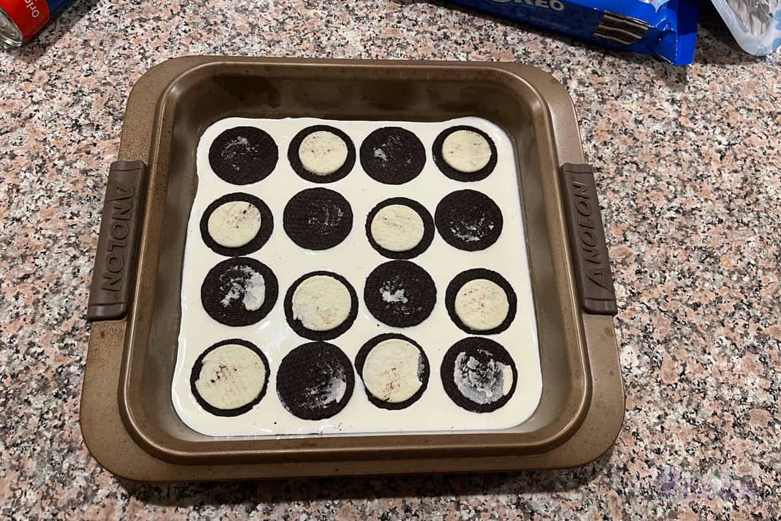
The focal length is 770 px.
The brown handle grip @ 118,241: how long? [centimeters] 8.7
the white cream filling in pan @ 356,273, width
[centimeters] 20.8
Give your best guess for how wide the baking pan interior @ 351,101 is. [centimeters] 25.0
Which is further off, the baking pan interior @ 351,101 or the brown handle grip @ 118,241? baking pan interior
the brown handle grip @ 118,241 how wide
[centimeters] 2.2
